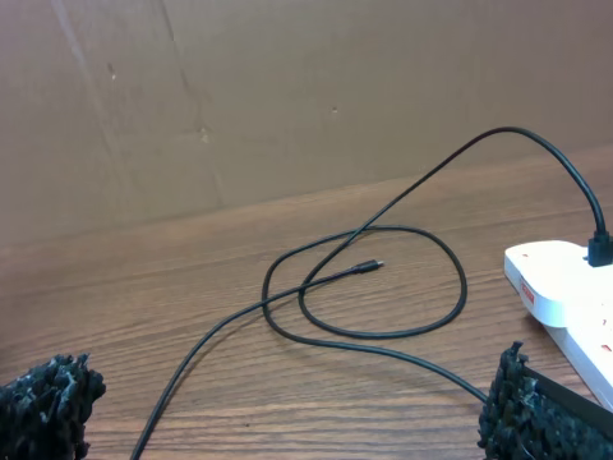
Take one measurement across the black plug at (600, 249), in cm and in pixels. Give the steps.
Physical size ~ 2.2 cm
Edge pixels: (600, 233), (600, 265)
Size in pixels = 265 - 233 = 32 px
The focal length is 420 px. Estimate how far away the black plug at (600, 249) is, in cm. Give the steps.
Depth = focal length * physical size / size in pixels = 420 * 2.2 / 32 = 28.9 cm
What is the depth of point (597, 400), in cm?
25.2
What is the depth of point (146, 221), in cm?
66.9
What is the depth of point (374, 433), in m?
0.265
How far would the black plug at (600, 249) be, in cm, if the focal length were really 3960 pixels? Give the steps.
Depth = focal length * physical size / size in pixels = 3960 * 2.2 / 32 = 272.2 cm
